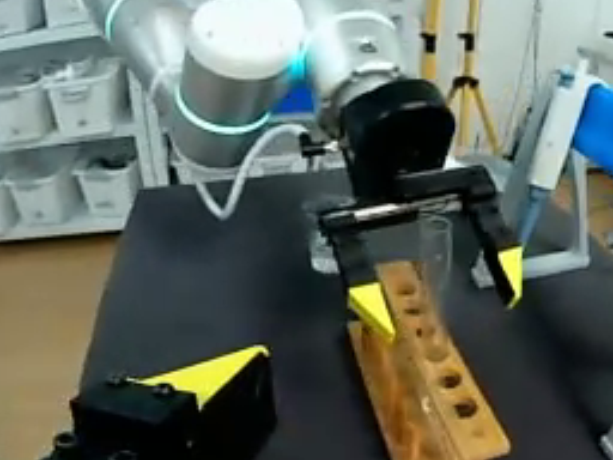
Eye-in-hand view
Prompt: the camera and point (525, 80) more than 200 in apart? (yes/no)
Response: no

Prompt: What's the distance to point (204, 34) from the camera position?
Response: 410 mm, roughly.

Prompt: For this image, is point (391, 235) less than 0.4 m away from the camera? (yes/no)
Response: no

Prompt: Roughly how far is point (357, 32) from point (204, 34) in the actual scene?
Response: Around 135 mm, point to point.

